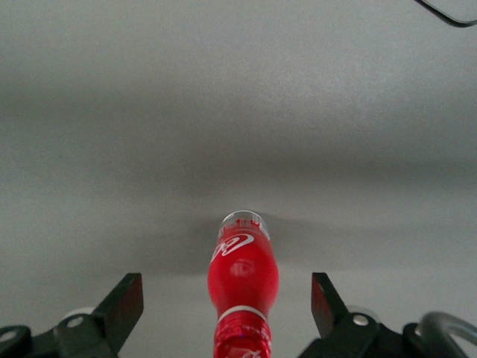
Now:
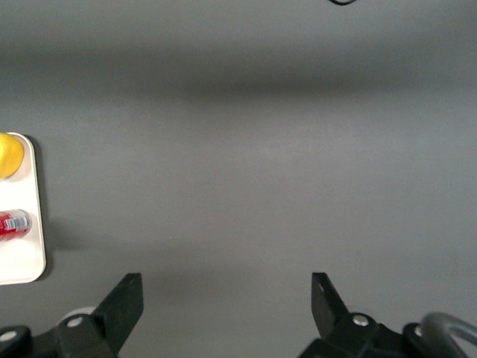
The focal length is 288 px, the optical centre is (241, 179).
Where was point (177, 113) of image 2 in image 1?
[173, 209]
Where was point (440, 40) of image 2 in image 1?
out of view
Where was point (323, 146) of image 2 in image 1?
[413, 267]
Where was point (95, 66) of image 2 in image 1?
[33, 125]
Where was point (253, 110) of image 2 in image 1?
[301, 207]
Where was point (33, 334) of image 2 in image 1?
on the gripper
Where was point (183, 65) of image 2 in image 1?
[185, 127]
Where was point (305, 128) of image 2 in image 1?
[386, 238]
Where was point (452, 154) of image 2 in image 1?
out of view
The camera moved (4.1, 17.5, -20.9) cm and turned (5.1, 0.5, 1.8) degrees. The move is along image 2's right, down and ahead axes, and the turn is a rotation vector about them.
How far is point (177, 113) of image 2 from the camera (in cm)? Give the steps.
Same point in image 1: (173, 209)
Lens distortion: small
Corrected for the turn = (173, 209) rotated by (-5.1, -0.5, -1.8) degrees = (171, 238)
Parallax in y = 238 - 113 = 125 px
Pixels from centre = 238 - 179 = 59 px
Depth = (focal length * move down - pixels from centre * move ahead) / parallax = (288 * 17.5 - 59 * (-20.9)) / 125 = (5040 - (-1233.1)) / 125 = 6273.1 / 125 = 50.2 cm
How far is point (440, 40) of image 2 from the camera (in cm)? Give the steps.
Same point in image 1: out of view, so can't triangulate
Depth by eye ~ 50.8 cm
